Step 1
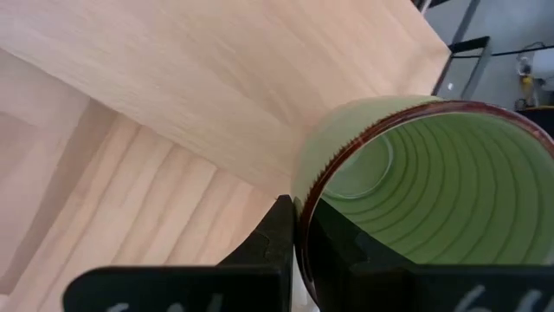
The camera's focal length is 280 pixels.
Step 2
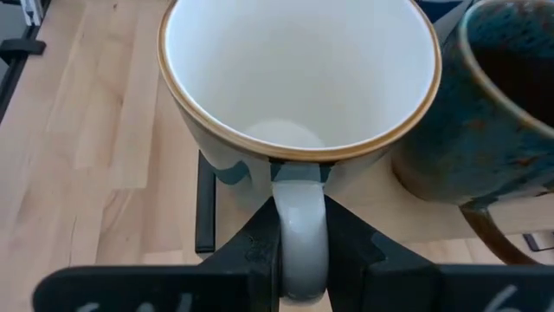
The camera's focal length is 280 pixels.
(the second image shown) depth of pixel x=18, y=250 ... 29.6 centimeters
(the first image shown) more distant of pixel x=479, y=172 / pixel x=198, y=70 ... pixel x=198, y=70
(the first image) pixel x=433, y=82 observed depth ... 26.4 centimeters
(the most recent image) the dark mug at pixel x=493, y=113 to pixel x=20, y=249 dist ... 42.6 centimeters
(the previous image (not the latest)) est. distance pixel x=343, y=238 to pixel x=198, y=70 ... 14.4 centimeters
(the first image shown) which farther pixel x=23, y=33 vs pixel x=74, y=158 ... pixel x=74, y=158
